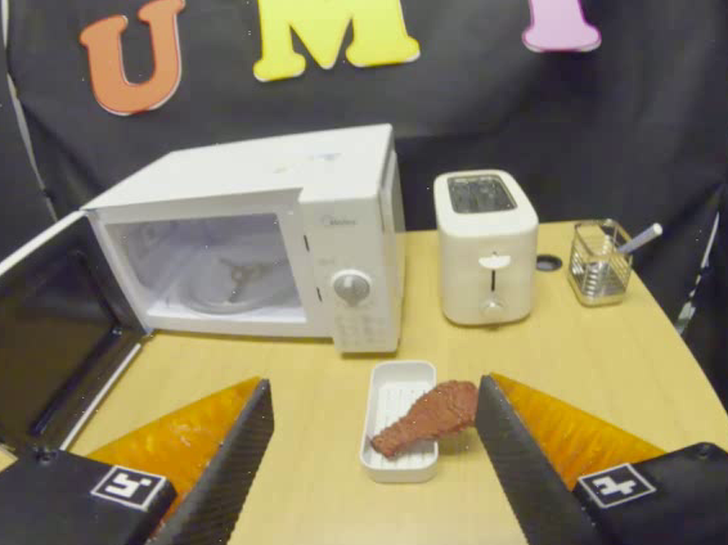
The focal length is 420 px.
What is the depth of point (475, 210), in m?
0.52
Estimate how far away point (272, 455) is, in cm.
37.0
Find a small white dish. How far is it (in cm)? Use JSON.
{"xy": [396, 395], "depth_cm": 42.2}
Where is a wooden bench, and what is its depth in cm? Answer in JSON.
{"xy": [355, 523], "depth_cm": 28.1}
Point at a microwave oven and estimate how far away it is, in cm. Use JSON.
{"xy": [252, 247], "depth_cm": 67.9}
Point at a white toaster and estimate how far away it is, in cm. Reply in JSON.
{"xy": [486, 247], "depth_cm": 47.2}
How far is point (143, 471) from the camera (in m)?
0.07
